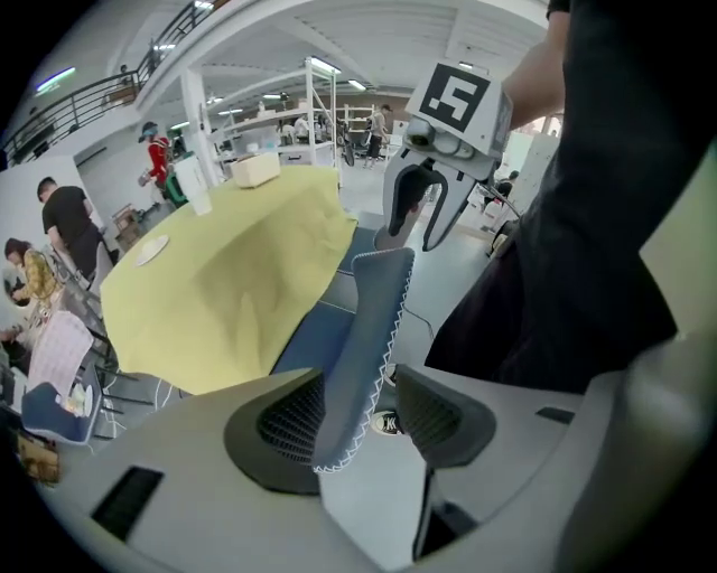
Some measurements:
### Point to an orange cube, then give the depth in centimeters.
Not in view

